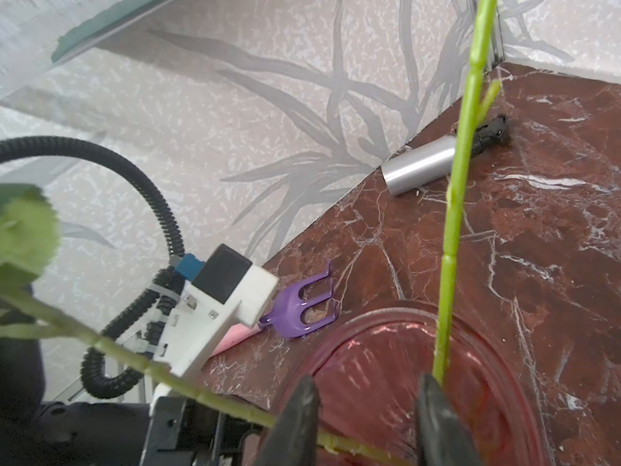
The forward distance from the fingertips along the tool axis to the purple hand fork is 0.28 m.
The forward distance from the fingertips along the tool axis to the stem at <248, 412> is 0.04 m.
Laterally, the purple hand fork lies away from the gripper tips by 0.08 m left.
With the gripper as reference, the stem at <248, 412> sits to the left.
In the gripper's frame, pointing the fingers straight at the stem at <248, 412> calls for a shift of 0.05 m left and 0.07 m down.
